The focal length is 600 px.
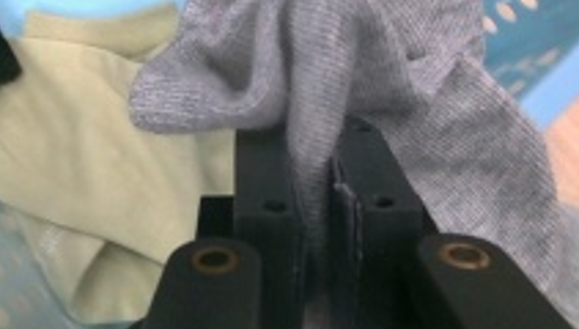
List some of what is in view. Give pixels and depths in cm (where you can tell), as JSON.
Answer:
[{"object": "basket", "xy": [566, 6], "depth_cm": 19.0}, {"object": "grey sock", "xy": [355, 34]}]

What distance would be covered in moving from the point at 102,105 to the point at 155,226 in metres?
0.054

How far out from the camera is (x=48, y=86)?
0.240 metres

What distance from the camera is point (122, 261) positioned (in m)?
0.229

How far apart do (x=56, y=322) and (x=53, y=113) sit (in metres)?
0.084

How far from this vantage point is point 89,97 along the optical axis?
0.781ft

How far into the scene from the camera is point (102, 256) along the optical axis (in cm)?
22.6

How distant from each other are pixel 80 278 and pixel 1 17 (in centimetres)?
11.9

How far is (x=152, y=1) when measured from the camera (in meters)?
0.250

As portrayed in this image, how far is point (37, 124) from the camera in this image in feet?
0.781

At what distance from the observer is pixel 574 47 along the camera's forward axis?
0.176 metres

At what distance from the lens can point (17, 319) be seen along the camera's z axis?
18.8 cm

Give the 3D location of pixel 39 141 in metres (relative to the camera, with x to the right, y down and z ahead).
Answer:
(-0.101, -0.009, 0.235)

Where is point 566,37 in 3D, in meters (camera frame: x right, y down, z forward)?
(0.086, -0.040, 0.190)

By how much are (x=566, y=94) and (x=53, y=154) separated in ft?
0.599
